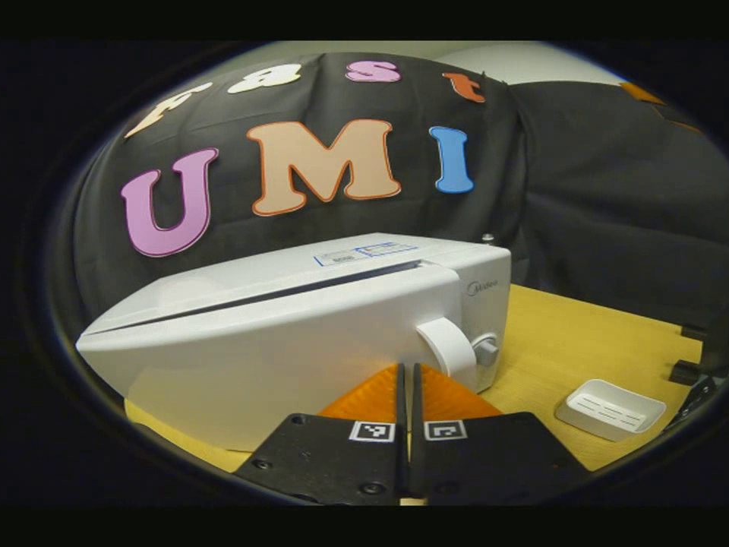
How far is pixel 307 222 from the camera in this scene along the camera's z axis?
0.557 m

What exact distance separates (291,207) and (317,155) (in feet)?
0.513

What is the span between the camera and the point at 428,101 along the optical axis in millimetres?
581

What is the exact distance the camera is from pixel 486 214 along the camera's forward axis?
0.697 metres

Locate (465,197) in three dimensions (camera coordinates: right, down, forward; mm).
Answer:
(318, -281, 697)

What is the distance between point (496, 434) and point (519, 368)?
0.976ft

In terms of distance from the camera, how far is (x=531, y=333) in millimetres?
355

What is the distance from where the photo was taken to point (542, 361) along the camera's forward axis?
0.886 ft

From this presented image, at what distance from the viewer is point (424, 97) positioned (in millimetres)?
574

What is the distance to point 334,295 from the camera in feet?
0.443

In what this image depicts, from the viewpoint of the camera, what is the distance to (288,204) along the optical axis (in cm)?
52.6

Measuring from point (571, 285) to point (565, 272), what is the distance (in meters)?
0.074

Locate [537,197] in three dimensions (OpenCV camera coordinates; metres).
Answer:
(0.642, -0.339, 0.710)

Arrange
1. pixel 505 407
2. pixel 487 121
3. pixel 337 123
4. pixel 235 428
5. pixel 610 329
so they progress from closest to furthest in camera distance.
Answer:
pixel 235 428 < pixel 505 407 < pixel 610 329 < pixel 337 123 < pixel 487 121

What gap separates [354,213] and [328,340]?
0.511 m

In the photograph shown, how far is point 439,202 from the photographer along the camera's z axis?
0.673 m

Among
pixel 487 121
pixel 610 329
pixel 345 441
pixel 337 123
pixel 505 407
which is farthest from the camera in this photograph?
pixel 487 121

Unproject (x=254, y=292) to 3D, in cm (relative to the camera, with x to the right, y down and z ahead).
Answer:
(-7.7, 1.4, 15.5)

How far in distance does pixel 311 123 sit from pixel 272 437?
0.658m

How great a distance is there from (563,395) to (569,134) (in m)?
1.133

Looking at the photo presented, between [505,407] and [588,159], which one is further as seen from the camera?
[588,159]

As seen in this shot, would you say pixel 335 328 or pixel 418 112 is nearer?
pixel 335 328

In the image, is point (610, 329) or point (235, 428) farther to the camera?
point (610, 329)
